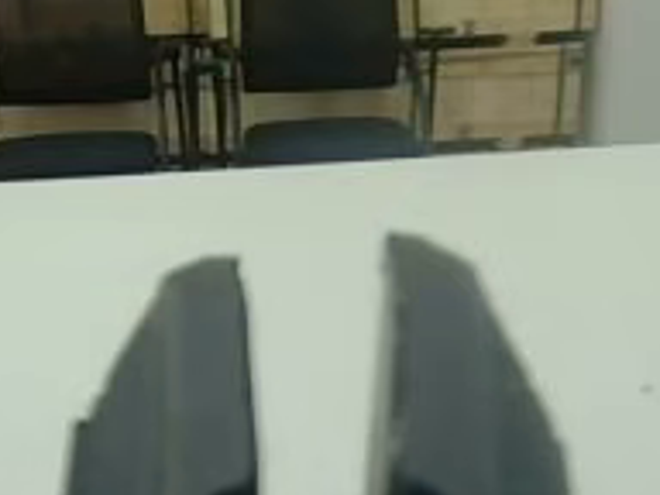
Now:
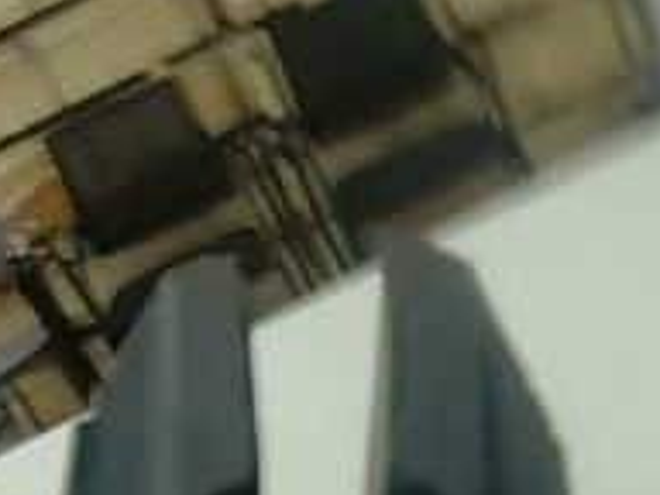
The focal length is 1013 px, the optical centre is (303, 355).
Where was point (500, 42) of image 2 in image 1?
[448, 62]
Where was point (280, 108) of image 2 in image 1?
[223, 32]
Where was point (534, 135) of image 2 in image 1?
hidden
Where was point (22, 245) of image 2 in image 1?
out of view
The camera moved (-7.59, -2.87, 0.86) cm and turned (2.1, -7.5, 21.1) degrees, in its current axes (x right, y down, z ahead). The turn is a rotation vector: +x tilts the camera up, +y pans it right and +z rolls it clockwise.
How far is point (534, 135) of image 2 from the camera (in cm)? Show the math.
Same point in image 1: hidden, so can't triangulate
Depth ~ 298.1 cm
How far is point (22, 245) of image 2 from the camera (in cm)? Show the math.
Same point in image 1: out of view, so can't triangulate
Depth ~ 251.7 cm
